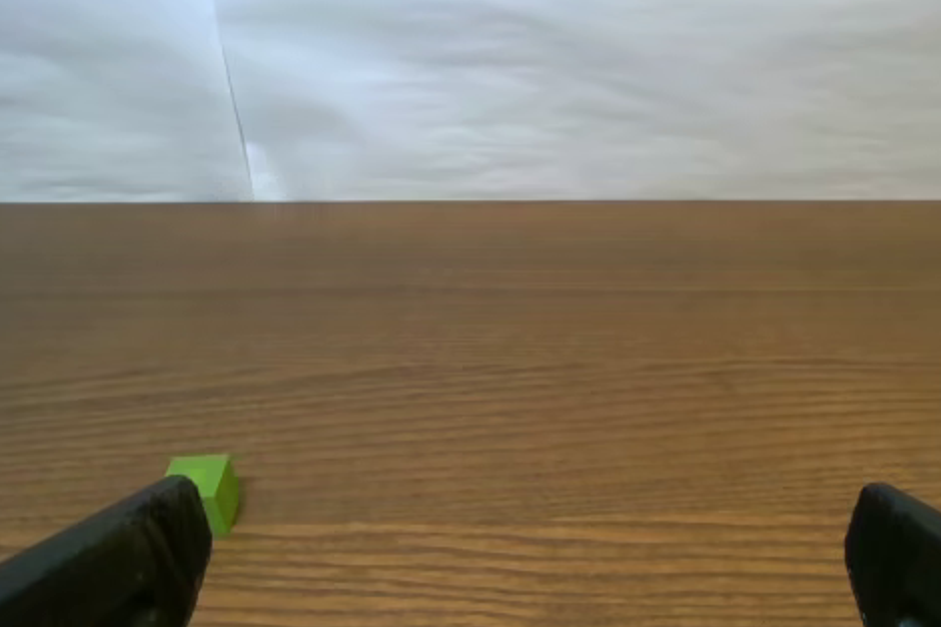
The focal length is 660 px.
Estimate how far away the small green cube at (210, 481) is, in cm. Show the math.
Physical size ≈ 3.4 cm
Endpoints: (192, 457), (236, 514)
Apparent size = √((236 - 192)² + (514 - 457)²) = 72 px
Distance from the camera = focal length × physical size / apparent size = 660 × 3.4 / 72 = 31.2 cm
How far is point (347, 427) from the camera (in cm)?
36.3
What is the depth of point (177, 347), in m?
0.424
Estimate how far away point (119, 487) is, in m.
0.324
